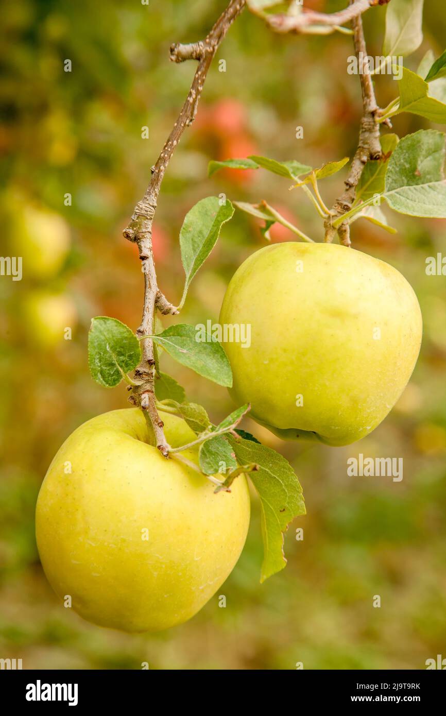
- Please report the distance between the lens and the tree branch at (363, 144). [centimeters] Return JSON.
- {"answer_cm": 37.5}
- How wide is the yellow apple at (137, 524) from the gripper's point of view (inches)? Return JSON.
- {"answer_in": 3.1}
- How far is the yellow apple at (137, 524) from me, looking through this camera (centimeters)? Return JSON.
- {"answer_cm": 32.4}
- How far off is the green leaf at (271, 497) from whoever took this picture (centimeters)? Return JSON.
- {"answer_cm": 33.9}
